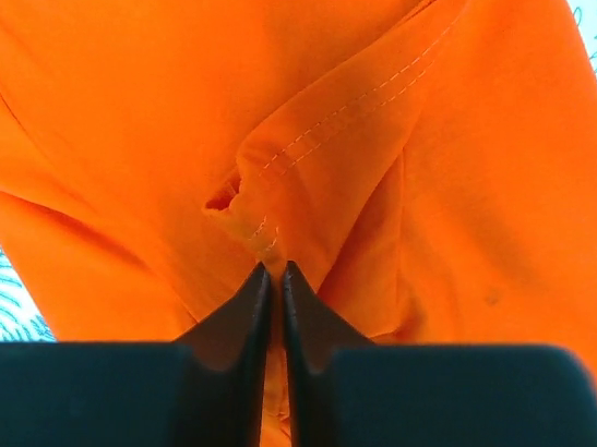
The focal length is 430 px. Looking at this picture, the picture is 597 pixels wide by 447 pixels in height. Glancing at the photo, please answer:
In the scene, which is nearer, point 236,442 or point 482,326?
point 236,442

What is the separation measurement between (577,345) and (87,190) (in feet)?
0.606

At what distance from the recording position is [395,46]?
13.4 centimetres

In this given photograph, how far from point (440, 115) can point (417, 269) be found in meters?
0.054

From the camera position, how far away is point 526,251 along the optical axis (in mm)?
149

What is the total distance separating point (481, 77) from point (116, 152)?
0.129 meters

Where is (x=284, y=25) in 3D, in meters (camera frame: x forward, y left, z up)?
(0.143, 0.005, 0.067)

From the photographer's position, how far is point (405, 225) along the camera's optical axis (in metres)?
0.150

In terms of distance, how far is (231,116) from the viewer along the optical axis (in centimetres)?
15.0

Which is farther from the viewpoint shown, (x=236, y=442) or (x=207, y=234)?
(x=207, y=234)

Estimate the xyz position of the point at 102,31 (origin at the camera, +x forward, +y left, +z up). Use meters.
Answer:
(0.145, 0.069, 0.067)

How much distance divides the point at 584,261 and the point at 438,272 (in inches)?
1.89

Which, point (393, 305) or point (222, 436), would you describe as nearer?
point (222, 436)

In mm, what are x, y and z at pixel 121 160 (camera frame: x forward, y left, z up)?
(154, 65, 23)

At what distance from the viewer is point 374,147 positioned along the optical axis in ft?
0.461

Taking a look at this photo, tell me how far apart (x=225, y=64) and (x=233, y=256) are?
68 millimetres

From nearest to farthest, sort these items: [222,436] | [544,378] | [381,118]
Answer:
1. [544,378]
2. [222,436]
3. [381,118]

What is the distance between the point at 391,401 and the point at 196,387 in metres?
0.020

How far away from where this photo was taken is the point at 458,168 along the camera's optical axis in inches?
5.77

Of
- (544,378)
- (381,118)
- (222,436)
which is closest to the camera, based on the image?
(544,378)

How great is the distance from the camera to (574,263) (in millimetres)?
148

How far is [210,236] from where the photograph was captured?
0.513 ft

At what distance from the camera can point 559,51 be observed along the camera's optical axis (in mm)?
137
